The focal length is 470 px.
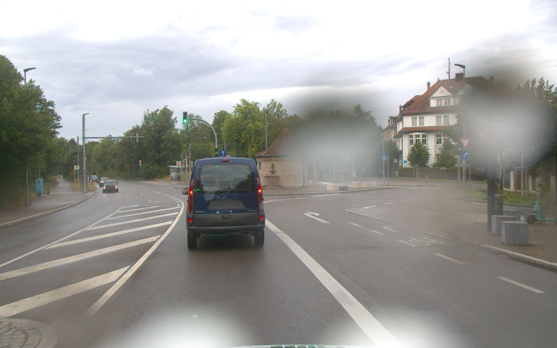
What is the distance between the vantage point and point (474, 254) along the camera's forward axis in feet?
30.1

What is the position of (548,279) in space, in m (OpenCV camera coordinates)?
(4.00, 1.55, 7.07)

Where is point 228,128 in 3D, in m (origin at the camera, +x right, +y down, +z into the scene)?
(-8.19, -6.15, 70.78)

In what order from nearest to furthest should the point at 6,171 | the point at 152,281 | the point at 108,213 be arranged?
1. the point at 152,281
2. the point at 108,213
3. the point at 6,171

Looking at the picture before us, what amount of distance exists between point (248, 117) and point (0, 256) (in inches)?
2466

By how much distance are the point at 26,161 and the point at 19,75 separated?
4926mm

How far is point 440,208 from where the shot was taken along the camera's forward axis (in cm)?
2215

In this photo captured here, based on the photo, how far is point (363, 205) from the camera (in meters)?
23.4

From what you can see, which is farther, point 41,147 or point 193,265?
point 41,147

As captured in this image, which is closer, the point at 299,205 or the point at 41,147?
the point at 299,205

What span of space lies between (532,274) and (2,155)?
28.1 meters

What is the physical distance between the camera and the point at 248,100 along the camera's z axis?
73796mm

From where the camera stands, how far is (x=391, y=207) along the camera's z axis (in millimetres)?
21974

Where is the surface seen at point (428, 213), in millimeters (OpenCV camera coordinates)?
(5949, 1656, 19205)

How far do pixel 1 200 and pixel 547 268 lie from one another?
93.5ft

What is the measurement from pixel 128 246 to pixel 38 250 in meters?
1.87

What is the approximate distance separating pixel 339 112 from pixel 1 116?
4700cm

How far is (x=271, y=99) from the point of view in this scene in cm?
7529

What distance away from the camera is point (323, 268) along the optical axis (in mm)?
7593

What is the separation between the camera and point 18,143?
2700 cm

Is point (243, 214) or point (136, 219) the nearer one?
point (243, 214)

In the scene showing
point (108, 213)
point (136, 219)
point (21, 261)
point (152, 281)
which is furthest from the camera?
point (108, 213)

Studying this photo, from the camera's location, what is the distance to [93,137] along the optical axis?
5071 centimetres
